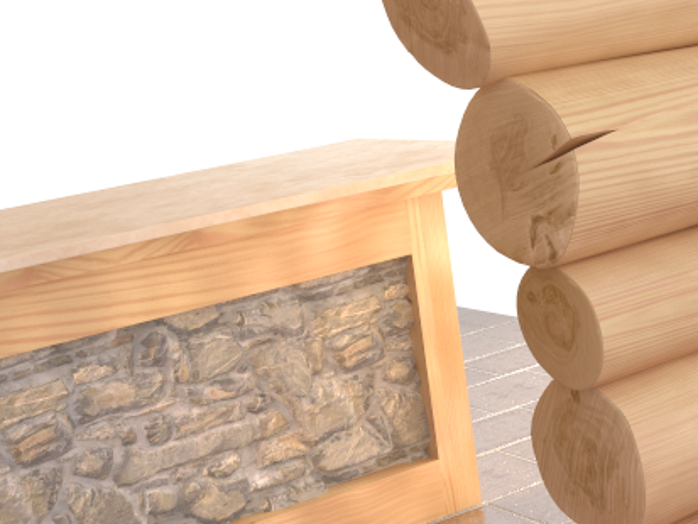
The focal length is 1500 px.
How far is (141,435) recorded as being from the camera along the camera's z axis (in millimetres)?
4807

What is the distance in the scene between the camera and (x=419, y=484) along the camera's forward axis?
5.31 m

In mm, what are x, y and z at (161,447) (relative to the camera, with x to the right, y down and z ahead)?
(-596, 585, 4826)

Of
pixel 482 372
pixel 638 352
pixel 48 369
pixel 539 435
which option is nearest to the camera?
pixel 638 352

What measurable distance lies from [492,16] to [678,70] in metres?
0.55

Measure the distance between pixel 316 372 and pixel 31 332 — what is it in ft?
3.48

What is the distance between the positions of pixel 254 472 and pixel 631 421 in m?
1.82

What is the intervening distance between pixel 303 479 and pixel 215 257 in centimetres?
86

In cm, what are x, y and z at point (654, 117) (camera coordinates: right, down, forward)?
(71, -34, 348)

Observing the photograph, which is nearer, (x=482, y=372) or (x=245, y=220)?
(x=245, y=220)

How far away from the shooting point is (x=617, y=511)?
12.0ft

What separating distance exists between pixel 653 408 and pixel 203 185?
227 centimetres

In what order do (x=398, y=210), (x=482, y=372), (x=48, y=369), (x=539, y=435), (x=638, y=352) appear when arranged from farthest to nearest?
(x=482, y=372)
(x=398, y=210)
(x=48, y=369)
(x=539, y=435)
(x=638, y=352)

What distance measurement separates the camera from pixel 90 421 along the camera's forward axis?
15.4 ft

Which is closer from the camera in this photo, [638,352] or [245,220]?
[638,352]

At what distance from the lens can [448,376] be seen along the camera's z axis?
5.34 metres

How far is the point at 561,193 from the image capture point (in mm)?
3403

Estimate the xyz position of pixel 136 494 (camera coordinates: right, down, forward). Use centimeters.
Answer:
(-68, 73, 482)

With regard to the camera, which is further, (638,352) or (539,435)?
(539,435)

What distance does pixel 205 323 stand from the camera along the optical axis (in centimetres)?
486

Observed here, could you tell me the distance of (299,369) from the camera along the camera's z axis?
16.6ft

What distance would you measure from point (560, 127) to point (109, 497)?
6.91 feet

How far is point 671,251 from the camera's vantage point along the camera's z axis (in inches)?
144
